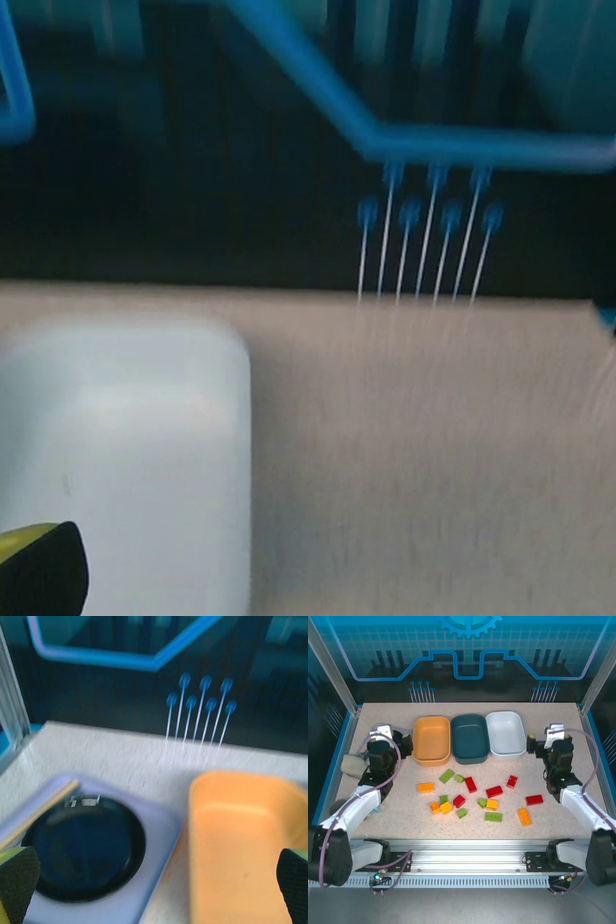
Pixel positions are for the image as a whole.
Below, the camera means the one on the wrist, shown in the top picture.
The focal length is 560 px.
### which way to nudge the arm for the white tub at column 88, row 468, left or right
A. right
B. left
B

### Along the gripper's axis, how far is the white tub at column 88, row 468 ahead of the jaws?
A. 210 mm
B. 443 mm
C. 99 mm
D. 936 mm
A

